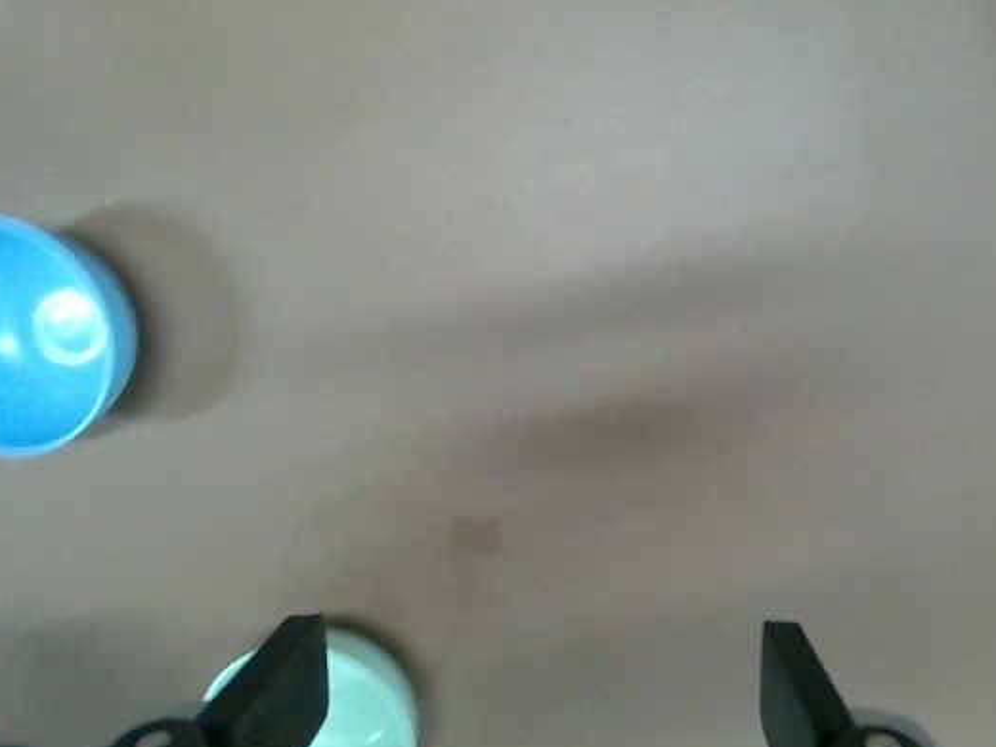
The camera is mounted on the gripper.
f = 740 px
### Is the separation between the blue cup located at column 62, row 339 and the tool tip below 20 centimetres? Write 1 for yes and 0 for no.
0

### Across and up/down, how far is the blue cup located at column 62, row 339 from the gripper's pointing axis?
31.8 centimetres to the left, then 4.3 centimetres up

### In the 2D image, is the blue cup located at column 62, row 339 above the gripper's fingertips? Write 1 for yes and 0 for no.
1

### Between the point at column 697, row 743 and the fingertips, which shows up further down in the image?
the point at column 697, row 743

